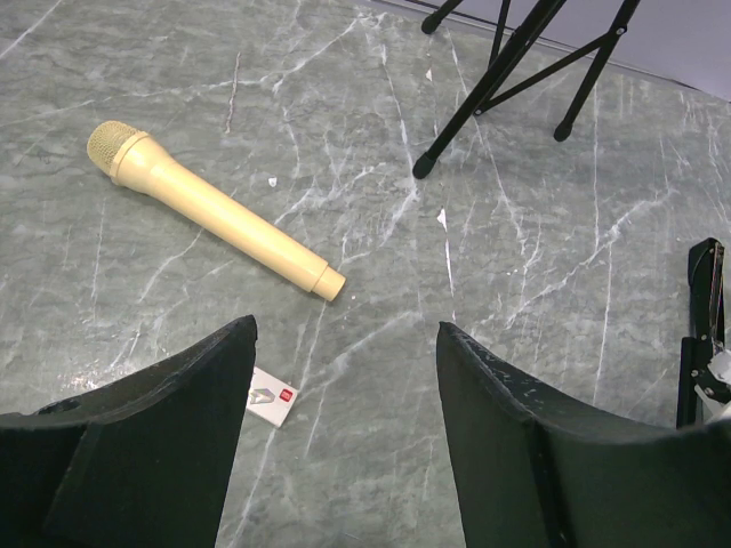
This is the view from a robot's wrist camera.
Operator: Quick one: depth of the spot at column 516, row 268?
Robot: 0.475 m.
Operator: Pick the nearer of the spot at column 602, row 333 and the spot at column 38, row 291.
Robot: The spot at column 38, row 291.
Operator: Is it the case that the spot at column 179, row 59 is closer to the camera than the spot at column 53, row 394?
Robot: No.
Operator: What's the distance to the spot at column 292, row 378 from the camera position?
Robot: 0.369 m.
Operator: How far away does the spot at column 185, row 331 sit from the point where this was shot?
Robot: 0.357 m.
